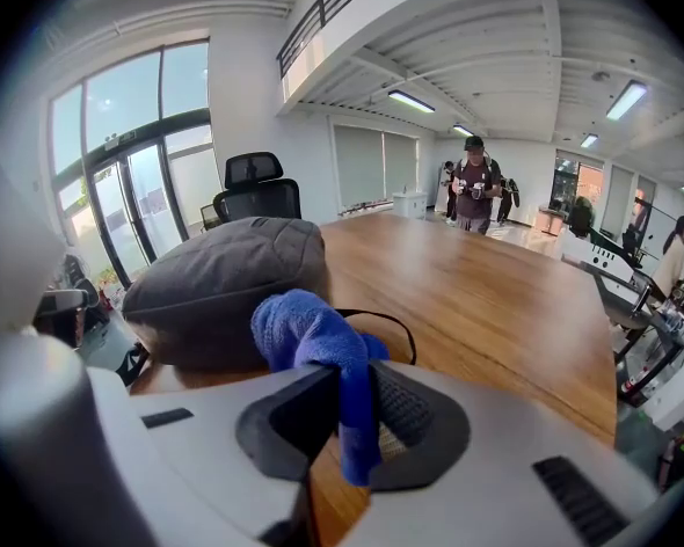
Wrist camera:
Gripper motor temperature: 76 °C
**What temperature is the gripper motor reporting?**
The gripper motor is reporting 76 °C.

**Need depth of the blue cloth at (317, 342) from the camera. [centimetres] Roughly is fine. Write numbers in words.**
eleven centimetres

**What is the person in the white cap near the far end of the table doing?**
The cap is black, not white; they're holding something in their hands.

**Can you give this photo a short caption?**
Gripper at work in a bright room

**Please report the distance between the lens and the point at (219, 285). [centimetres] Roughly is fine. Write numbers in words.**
sixteen centimetres

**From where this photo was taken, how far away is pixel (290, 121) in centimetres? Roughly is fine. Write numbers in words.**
two hundred seventy-eight centimetres

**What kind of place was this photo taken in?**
It was taken in a bright indoor workspace with white walls and large windows.

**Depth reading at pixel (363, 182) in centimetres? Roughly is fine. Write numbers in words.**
four hundred twenty-eight centimetres

